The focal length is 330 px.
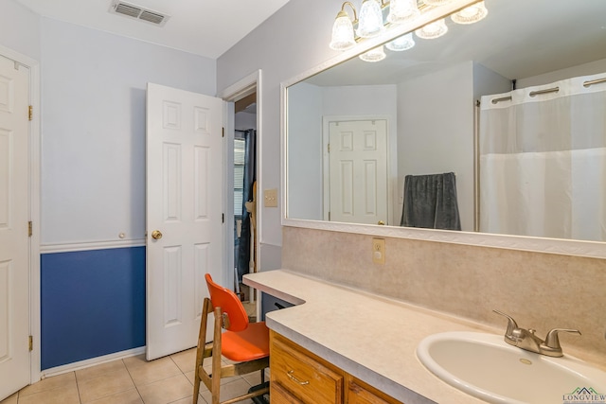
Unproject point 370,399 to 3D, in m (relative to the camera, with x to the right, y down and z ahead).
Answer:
(0.18, 0.52, 0.87)

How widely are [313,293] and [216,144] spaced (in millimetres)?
1751

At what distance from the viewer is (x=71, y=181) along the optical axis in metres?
2.35

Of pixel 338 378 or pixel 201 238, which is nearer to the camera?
pixel 338 378

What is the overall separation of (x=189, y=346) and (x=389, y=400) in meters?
2.22

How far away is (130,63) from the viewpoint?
258 cm

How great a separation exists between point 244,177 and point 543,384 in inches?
147

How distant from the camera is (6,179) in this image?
2.01 meters

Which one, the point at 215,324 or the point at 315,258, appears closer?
the point at 215,324

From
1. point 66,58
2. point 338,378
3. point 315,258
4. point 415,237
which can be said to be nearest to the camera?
point 338,378

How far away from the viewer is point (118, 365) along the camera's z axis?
2412mm

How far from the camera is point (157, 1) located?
207 centimetres

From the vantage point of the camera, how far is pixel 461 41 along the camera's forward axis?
1.23 meters

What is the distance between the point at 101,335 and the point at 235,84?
2.17m

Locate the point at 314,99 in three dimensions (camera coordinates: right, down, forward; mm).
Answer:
(67, -580, 1872)

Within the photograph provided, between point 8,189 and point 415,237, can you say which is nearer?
point 415,237

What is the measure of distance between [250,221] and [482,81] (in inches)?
131

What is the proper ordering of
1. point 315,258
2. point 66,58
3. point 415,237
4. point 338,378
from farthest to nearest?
point 66,58 > point 315,258 > point 415,237 > point 338,378

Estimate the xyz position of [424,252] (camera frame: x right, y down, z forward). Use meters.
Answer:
(0.48, 0.20, 1.30)

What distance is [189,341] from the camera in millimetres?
2623

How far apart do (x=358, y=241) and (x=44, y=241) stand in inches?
84.2

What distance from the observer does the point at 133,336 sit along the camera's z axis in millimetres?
2596

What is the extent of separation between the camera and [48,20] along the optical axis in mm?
2262
